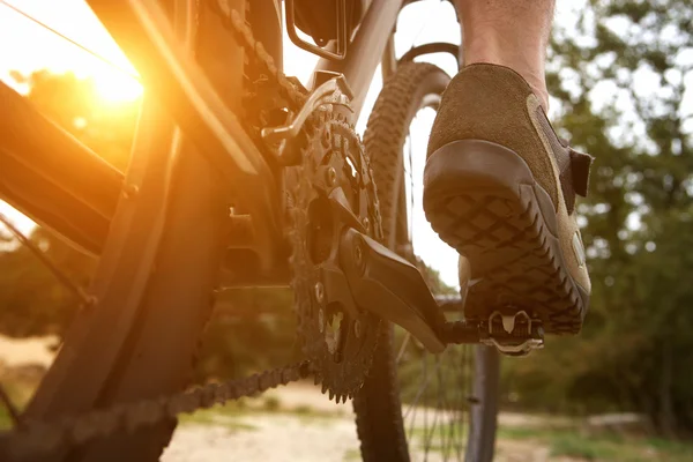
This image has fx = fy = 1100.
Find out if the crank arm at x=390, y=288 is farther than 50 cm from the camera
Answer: Yes.
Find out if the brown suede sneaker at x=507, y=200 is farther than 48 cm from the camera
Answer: Yes.
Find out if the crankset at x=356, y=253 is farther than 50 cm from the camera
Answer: Yes.
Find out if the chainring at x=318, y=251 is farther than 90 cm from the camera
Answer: No.
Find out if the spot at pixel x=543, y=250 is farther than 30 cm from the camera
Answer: Yes.
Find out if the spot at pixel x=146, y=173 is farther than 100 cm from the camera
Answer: No.
